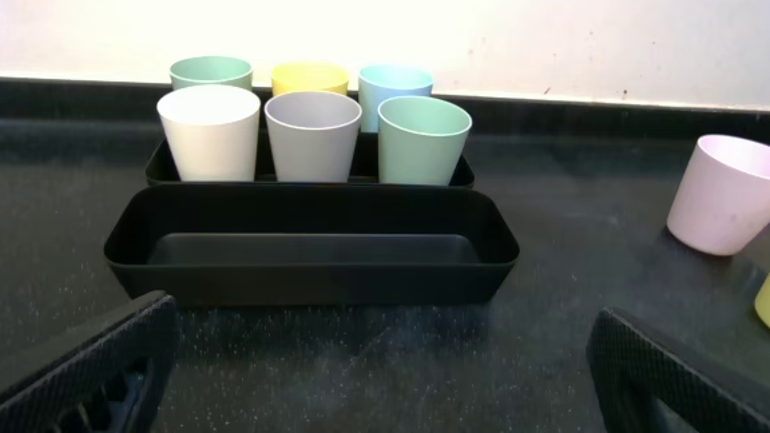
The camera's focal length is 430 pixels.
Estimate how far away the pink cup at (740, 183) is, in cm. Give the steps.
Real size ≈ 10.5 cm
Endpoints: (713, 254), (756, 142)
Size in pixels = √((756 − 713)² + (254 − 142)²) = 120 px
Depth = focal length × real size ÷ size in pixels = 430 × 10.5 ÷ 120 = 37.6 cm
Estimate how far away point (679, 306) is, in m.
0.313
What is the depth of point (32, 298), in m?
0.276
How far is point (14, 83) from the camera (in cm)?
46.5
